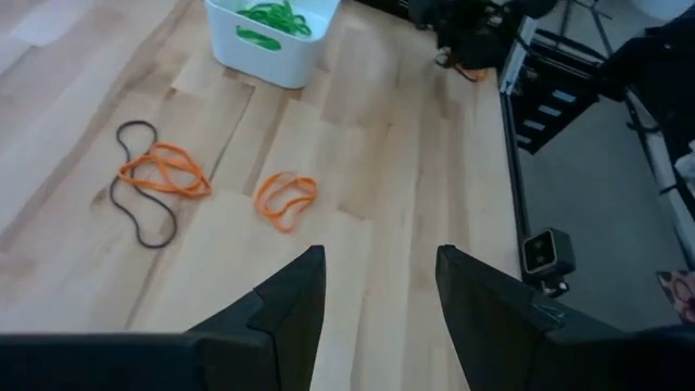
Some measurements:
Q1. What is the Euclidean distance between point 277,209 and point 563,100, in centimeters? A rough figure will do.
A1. 64 centimeters

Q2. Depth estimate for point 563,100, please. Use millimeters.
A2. 701 millimeters

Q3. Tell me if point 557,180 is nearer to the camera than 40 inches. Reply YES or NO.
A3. NO

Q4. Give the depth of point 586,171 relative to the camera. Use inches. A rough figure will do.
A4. 77 inches

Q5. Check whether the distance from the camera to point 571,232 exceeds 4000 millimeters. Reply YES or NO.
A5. NO

